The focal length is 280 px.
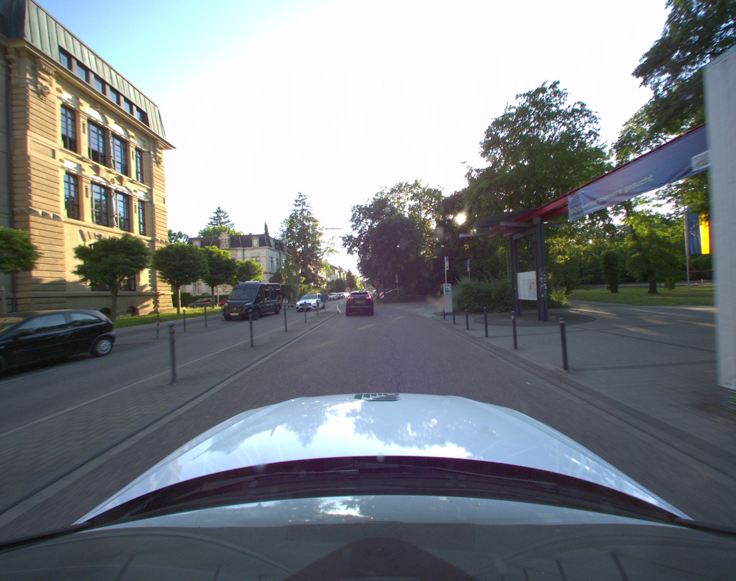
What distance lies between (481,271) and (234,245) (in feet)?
150

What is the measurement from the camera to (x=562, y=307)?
50.0ft

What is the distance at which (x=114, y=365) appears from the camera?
677 centimetres

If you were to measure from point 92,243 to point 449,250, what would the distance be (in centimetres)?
2888

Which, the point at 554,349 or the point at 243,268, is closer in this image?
the point at 554,349

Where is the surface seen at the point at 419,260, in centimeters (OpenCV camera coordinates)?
(552, -330, 3260)

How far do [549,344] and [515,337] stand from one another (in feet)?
3.93

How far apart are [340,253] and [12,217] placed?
2251 inches

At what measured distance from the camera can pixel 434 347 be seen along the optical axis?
7.24 metres

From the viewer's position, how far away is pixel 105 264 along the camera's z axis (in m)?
17.1

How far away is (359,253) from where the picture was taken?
36902 mm

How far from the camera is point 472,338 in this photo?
842 centimetres

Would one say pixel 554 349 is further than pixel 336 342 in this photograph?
No

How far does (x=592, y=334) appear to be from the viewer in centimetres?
764

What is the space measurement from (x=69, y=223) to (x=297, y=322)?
18.0 metres

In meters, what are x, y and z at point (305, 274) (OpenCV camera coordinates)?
(-15.33, -3.16, 62.35)

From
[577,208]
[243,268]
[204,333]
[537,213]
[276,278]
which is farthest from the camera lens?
[276,278]

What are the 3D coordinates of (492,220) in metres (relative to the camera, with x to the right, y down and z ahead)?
(5.55, -3.15, 12.80)

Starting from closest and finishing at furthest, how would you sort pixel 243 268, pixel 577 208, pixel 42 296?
pixel 577 208
pixel 42 296
pixel 243 268

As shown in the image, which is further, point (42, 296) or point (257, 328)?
point (42, 296)

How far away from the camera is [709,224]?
321 centimetres

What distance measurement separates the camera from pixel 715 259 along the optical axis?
3.16 meters

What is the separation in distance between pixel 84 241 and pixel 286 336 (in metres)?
20.5
